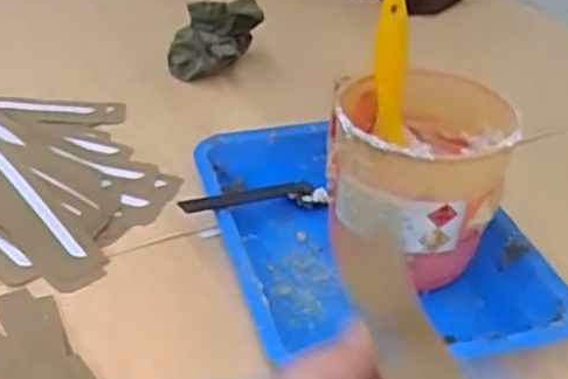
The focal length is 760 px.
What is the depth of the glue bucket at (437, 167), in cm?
56.2
